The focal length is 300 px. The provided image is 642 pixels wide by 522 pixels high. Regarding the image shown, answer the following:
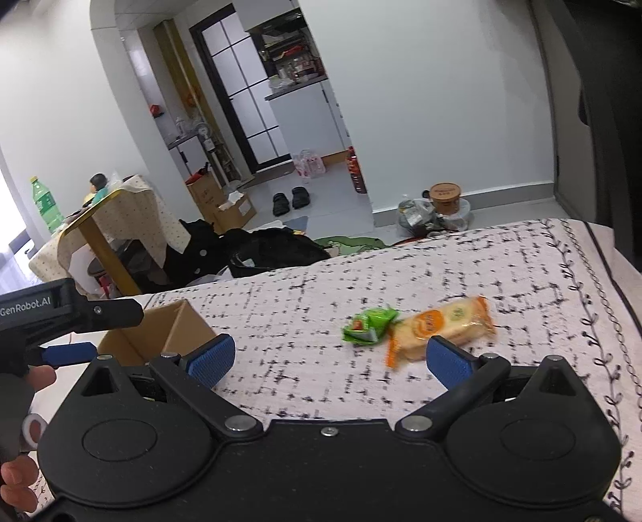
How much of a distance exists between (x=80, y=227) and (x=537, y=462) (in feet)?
4.218

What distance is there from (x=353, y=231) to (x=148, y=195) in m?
0.965

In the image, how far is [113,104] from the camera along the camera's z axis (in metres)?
1.198

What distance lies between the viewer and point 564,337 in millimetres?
205

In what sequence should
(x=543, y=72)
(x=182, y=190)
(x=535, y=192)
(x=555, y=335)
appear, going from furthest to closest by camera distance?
1. (x=182, y=190)
2. (x=535, y=192)
3. (x=543, y=72)
4. (x=555, y=335)

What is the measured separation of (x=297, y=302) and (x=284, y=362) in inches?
4.06

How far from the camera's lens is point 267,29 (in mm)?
2031

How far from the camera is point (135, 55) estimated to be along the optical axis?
6.769 ft

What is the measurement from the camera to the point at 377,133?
1.202 m

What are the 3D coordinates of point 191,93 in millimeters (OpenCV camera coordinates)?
(-1522, -1873, 2641)

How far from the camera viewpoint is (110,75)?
3.711ft

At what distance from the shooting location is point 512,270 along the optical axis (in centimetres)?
29.4

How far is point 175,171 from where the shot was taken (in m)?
1.678

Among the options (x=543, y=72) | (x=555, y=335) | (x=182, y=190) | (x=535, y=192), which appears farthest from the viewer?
(x=182, y=190)

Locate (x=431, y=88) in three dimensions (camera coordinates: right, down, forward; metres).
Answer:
(0.412, -0.718, 1.017)

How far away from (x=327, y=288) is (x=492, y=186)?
3.861 ft

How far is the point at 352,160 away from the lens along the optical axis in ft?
5.504

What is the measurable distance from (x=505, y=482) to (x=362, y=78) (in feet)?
4.272

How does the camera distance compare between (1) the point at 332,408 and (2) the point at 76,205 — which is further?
(2) the point at 76,205

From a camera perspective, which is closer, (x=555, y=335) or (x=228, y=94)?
(x=555, y=335)

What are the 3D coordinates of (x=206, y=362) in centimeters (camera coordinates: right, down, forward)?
(-4.6, 3.6, 10.0)

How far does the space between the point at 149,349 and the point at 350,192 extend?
1.656 meters

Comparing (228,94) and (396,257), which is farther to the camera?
(228,94)
